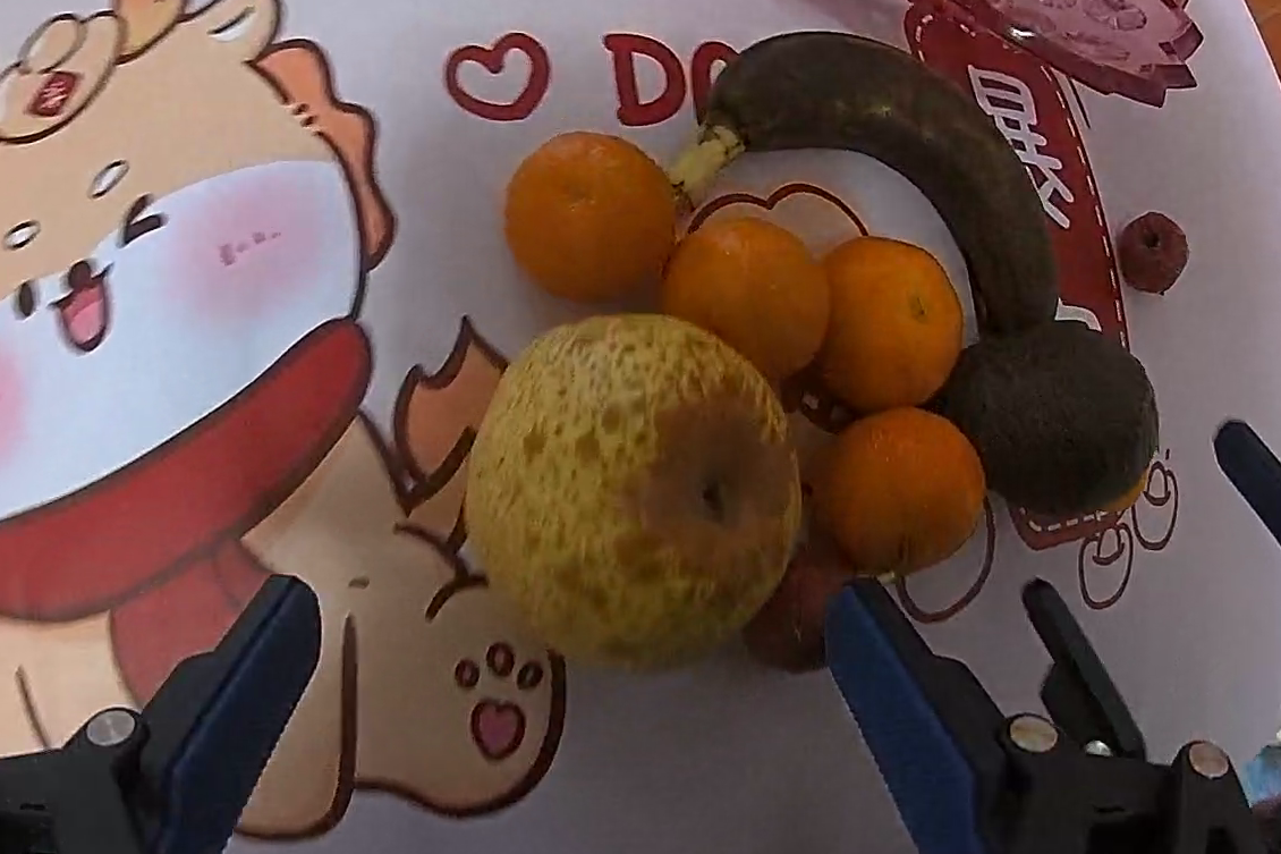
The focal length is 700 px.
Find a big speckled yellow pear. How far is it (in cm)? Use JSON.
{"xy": [633, 490], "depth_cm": 11.3}
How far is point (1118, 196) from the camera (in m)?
0.223
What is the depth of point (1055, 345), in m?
0.156
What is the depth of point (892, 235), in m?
0.195
